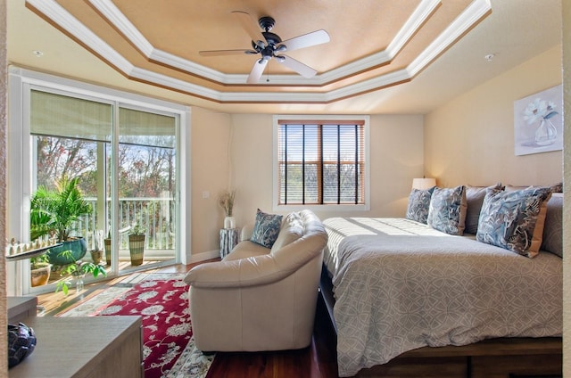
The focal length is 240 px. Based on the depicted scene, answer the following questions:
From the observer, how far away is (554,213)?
157 cm

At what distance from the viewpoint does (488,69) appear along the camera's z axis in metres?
2.60

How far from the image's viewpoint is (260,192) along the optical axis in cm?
430

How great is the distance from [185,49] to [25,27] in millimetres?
1259

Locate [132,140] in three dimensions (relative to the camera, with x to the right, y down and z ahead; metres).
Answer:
(-2.17, -0.69, 3.42)

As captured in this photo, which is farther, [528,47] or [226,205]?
[226,205]

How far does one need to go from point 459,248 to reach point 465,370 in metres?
0.70

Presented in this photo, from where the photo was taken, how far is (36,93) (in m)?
2.69

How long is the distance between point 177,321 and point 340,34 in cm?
317

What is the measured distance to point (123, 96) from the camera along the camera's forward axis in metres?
3.20

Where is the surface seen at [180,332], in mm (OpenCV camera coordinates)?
(-880, 1202, 2021)

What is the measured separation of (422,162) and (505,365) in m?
3.48

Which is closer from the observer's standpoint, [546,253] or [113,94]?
[546,253]

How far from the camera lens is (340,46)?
105 inches

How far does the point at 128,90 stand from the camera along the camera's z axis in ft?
10.6

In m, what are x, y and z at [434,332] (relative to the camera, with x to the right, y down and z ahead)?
(0.85, 0.82, 1.38)

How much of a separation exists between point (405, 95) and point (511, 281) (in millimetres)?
2746

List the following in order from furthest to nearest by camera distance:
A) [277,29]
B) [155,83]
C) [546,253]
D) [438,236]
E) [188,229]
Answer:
[188,229] > [155,83] > [277,29] > [438,236] > [546,253]

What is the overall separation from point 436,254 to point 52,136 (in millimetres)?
4007

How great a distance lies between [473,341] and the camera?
1.37m

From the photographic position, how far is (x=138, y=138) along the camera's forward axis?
137 inches

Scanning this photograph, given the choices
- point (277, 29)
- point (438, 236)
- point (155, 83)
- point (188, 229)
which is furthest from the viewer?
point (188, 229)
